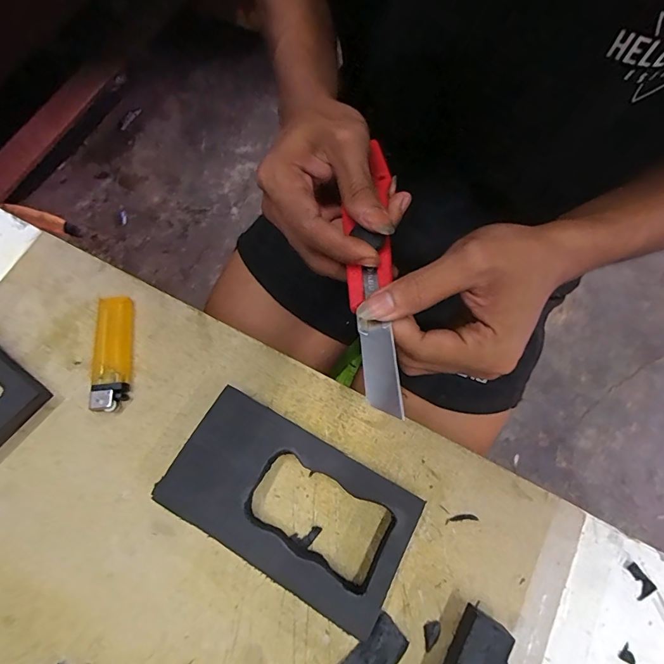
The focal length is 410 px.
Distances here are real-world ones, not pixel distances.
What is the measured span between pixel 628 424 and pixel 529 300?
0.976 m

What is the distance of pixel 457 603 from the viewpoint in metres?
0.247

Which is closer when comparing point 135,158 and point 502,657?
point 502,657

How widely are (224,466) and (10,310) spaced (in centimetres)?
21.0

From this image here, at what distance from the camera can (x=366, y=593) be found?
0.228 meters

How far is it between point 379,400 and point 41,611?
23.7cm

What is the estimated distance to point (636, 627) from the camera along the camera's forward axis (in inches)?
9.77

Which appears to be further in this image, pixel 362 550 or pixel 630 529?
pixel 630 529

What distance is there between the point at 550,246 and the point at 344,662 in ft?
0.861

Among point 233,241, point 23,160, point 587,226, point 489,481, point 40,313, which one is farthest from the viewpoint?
point 233,241

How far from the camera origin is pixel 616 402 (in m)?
0.983

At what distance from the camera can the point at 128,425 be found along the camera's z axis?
0.911ft

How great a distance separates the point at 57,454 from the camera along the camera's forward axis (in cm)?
27.2

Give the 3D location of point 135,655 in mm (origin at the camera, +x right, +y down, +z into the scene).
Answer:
(-113, 186, 237)

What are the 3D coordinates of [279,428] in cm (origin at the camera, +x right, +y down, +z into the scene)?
(-3.3, 6.0, 25.7)

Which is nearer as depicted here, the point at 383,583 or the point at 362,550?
the point at 383,583

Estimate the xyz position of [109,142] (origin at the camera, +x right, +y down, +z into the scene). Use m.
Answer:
(-0.683, -0.582, 1.271)

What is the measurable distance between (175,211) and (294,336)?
908 millimetres

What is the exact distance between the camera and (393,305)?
0.733 feet

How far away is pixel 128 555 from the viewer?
252mm

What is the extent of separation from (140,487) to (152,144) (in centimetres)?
127.5

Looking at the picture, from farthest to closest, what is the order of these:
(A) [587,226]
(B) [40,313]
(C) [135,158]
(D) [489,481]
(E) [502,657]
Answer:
(C) [135,158] → (B) [40,313] → (D) [489,481] → (A) [587,226] → (E) [502,657]

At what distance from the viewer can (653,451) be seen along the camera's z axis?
95.4 cm
